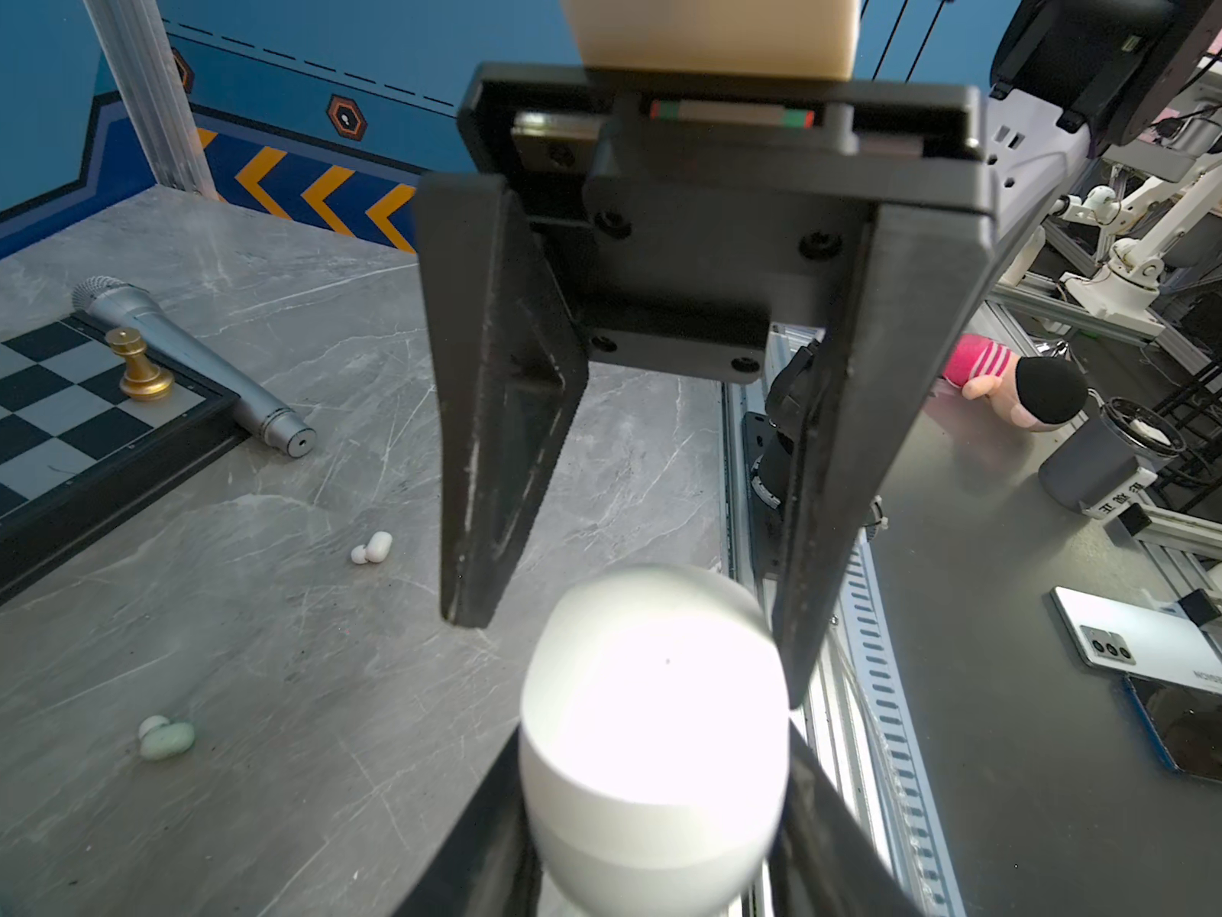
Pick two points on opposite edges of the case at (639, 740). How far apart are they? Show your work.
Actual size ≈ 3.8 cm
Endpoints: (520, 740), (789, 740)
Apparent size = 789 - 520 = 269 px
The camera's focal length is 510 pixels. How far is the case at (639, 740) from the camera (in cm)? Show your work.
Depth = focal length × actual size / apparent size = 510 × 3.8 / 269 = 7.2 cm
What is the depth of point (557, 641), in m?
0.080
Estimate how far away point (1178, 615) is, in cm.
54.4
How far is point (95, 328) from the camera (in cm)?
40.4
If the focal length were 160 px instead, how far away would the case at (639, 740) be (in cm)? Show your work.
Depth = focal length × actual size / apparent size = 160 × 3.8 / 269 = 2.3 cm
